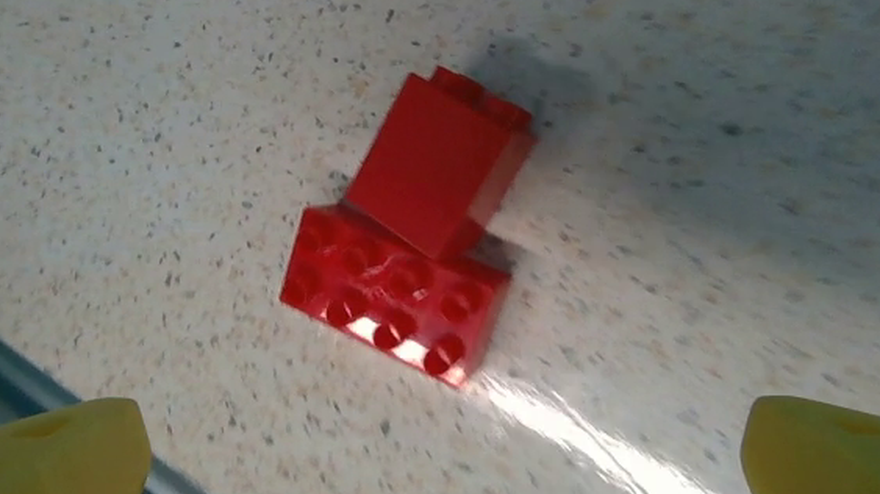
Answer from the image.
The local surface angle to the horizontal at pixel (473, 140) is 0°.
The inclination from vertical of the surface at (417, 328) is 83°.
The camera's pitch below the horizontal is 67°.
